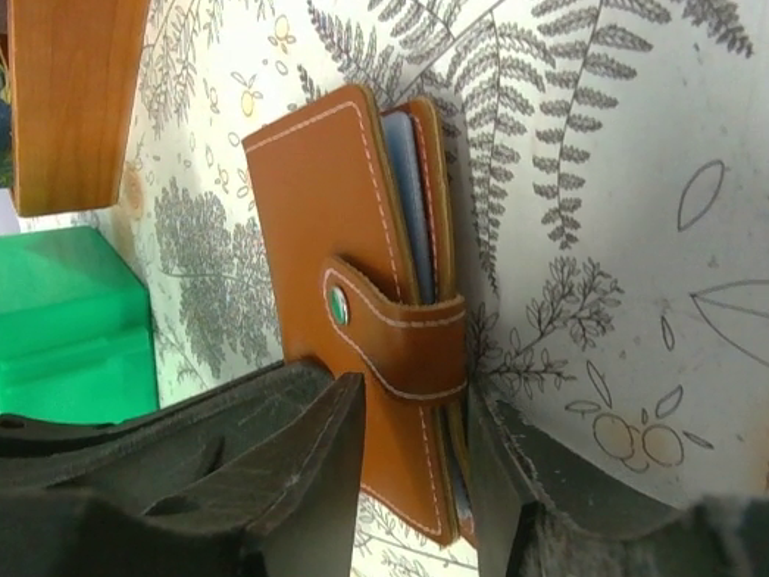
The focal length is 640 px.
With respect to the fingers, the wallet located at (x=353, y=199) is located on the left.
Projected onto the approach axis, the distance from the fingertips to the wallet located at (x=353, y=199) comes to 30 mm.
